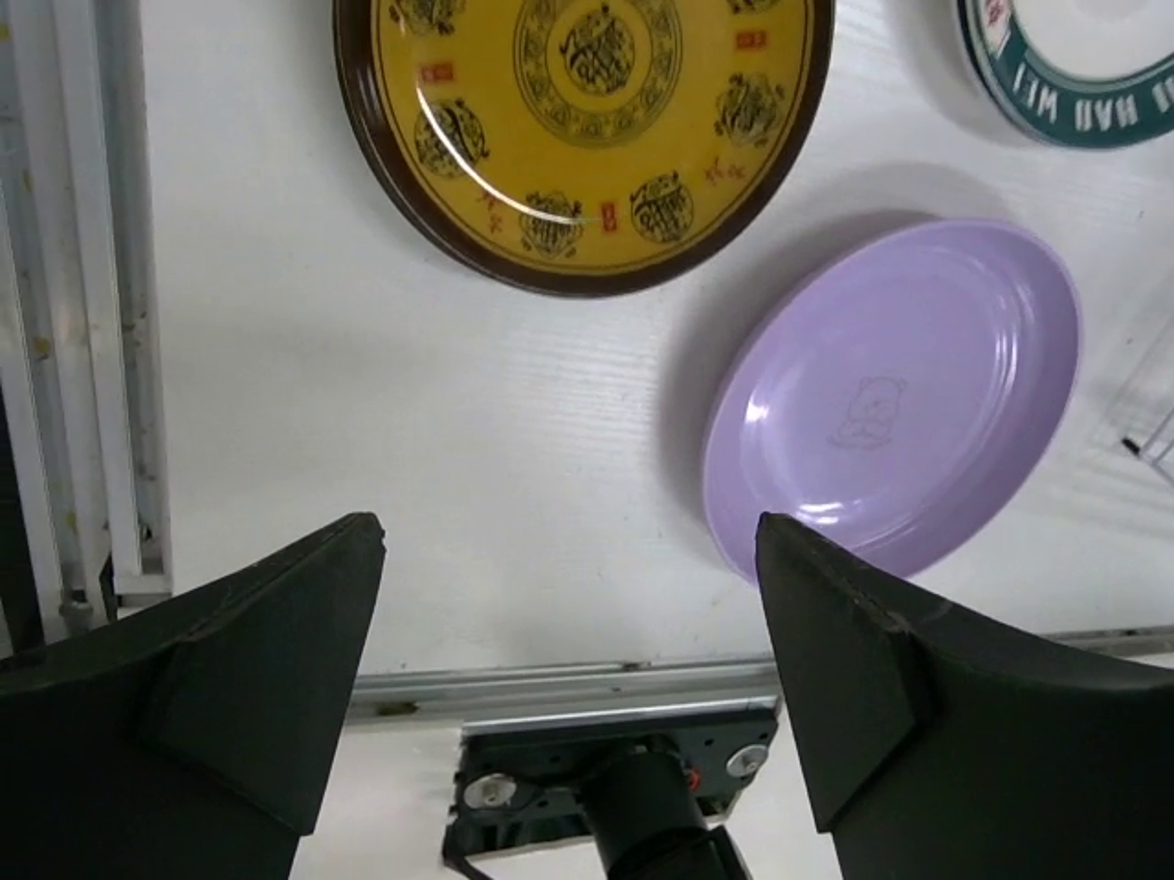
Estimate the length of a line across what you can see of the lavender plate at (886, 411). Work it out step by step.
Actual size ~ 19.2 cm
Edges: (712, 528), (1074, 287)
Apparent size = sqrt((1074 - 712)**2 + (528 - 287)**2) = 435 px
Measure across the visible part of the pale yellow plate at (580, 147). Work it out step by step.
Actual size ~ 14.3 cm
Edges: (364, 148), (798, 148)
Apparent size = 798 - 364 = 434 px
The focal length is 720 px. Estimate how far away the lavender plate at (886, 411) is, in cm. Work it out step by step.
Distance from the camera = focal length * actual size / apparent size = 720 * 19.2 / 435 = 31.8 cm
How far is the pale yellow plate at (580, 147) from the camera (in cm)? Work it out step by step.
Distance from the camera = focal length * actual size / apparent size = 720 * 14.3 / 434 = 23.7 cm
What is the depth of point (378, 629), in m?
0.334
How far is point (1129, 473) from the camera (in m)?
0.442
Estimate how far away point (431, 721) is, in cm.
37.0
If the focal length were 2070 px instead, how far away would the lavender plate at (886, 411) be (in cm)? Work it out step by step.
Distance from the camera = focal length * actual size / apparent size = 2070 * 19.2 / 435 = 91.4 cm
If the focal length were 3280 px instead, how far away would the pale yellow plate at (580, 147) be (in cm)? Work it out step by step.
Distance from the camera = focal length * actual size / apparent size = 3280 * 14.3 / 434 = 108.1 cm
